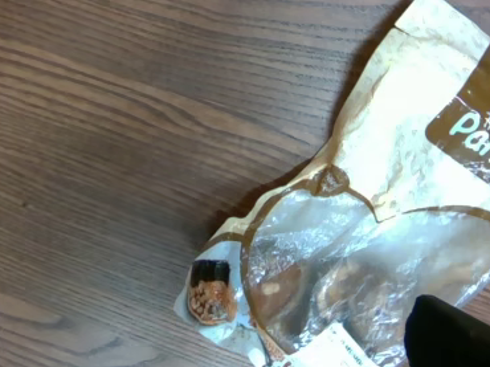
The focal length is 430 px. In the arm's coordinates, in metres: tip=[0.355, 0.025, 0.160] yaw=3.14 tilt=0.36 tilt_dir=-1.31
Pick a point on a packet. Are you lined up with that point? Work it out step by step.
Packet: at (457, 180)
Going straight down, the gripper lands at: (220, 187)
Gap right in the picture ≈ 0.118 m
Gap up in the picture ≈ 0.013 m
Picture right, in the arm's axes = (cos(yaw), sin(yaw)) = (cos(3.14), sin(3.14)) = (-1.000, 0.002)
Picture up, in the arm's axes = (-sin(yaw), cos(yaw)) = (-0.002, -1.000)
Move = gap right × picture right + gap up × picture up = 0.118 × (-1.000, 0.002) + 0.013 × (-0.002, -1.000) = (-0.118, -0.013) m
Goal = tip + move = (0.355, 0.025) + (-0.118, -0.013) = (0.237, 0.012) m
Distance to move = √((-0.118)² + (-0.013)²) = 0.119 m
Lined up (within 0.02 m)? 0.119 ≥ 0.02, so no
